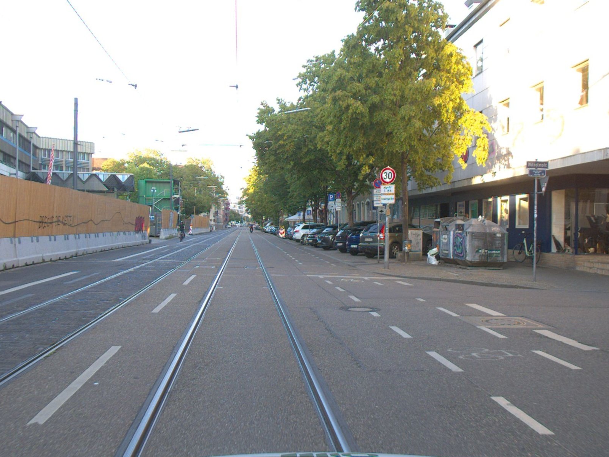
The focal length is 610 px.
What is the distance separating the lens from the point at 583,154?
17.7 meters

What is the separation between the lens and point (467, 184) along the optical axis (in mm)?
26918

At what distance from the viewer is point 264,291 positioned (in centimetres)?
1434

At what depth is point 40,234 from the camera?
24.2m

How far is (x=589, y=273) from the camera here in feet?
62.8

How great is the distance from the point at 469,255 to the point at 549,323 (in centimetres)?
1143

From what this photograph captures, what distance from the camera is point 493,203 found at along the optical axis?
1098 inches

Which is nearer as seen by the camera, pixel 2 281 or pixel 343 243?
pixel 2 281

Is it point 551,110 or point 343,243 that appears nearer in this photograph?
point 551,110

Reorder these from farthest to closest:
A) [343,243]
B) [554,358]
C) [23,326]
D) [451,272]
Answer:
[343,243]
[451,272]
[23,326]
[554,358]

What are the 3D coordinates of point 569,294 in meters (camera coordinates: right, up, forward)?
(6.18, -1.46, 14.44)

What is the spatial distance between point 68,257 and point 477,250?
1757 cm

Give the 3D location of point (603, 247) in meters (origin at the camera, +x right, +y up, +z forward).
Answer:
(10.55, -0.63, 21.80)

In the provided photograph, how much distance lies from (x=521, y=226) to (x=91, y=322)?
19996mm

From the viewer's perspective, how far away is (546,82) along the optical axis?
910 inches

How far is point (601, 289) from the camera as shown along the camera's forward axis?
636 inches

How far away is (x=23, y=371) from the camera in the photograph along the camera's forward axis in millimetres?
6451

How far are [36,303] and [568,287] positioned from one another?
1303cm

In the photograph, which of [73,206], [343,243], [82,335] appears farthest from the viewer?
[343,243]

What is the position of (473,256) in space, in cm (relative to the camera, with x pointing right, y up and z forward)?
(579, -90, 2119)

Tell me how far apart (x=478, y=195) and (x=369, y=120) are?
9.38 metres

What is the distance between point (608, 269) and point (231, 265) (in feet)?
42.1

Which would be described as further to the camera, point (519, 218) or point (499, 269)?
point (519, 218)
